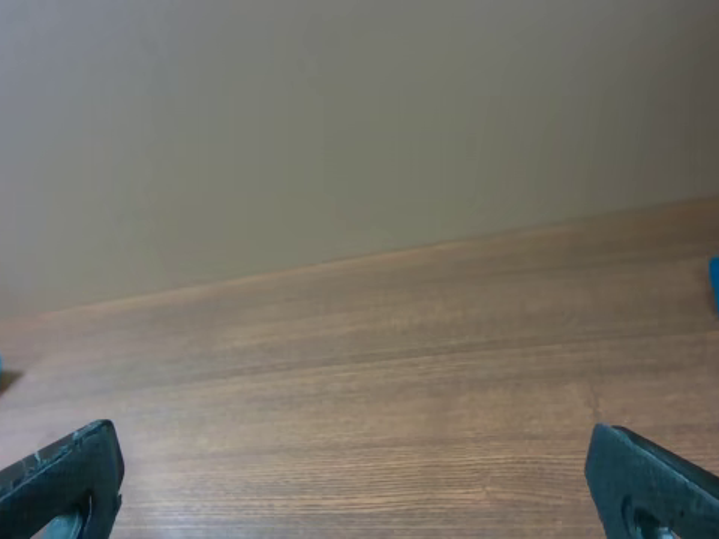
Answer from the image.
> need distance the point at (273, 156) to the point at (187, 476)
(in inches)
14.5 inches
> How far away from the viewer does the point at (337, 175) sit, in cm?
58.8 centimetres
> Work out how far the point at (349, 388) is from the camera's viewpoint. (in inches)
16.0 inches
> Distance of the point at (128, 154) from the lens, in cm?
61.1 centimetres
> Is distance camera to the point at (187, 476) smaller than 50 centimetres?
yes
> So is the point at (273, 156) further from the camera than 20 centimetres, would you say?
yes
